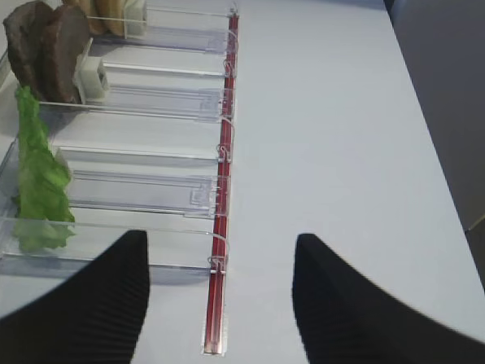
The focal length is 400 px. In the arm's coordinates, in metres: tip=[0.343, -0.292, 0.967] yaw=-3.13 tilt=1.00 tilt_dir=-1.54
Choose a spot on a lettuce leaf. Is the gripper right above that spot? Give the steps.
Lettuce leaf: at (44, 176)
Going straight down, the gripper lands at: (228, 360)
Gap right in the image ≈ -0.114 m
Gap up in the image ≈ 0.091 m
Image right, in the arm's axes = (cos(yaw), sin(yaw)) = (cos(-3.13), sin(-3.13)) = (-1.000, -0.012)
Image up, in the arm's axes = (-sin(yaw), cos(yaw)) = (0.012, -1.000)
Move = gap right * image right + gap up * image up = -0.114 * (-1.000, -0.012) + 0.091 * (0.012, -1.000) = (0.115, -0.090) m
Goal = tip + move = (0.343, -0.292) + (0.115, -0.090) = (0.458, -0.382) m
Distance to move = sqrt(0.115^2 + (-0.090)^2) = 0.146 m
Lined up (within 0.02 m)? 0.146 >= 0.02, so no
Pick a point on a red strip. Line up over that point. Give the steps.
Red strip: at (216, 290)
Going straight down, the gripper lands at: (228, 360)
Gap right in the image ≈ -0.008 m
Gap up in the image ≈ 0.046 m
Image right, in the arm's axes = (cos(yaw), sin(yaw)) = (cos(-3.13), sin(-3.13)) = (-1.000, -0.012)
Image up, in the arm's axes = (-sin(yaw), cos(yaw)) = (0.012, -1.000)
Move = gap right * image right + gap up * image up = -0.008 * (-1.000, -0.012) + 0.046 * (0.012, -1.000) = (0.009, -0.046) m
Goal = tip + move = (0.343, -0.292) + (0.009, -0.046) = (0.352, -0.338) m
Distance to move = sqrt(0.009^2 + (-0.046)^2) = 0.047 m
Lined up before moving (within 0.02 m)? 0.047 >= 0.02, so no
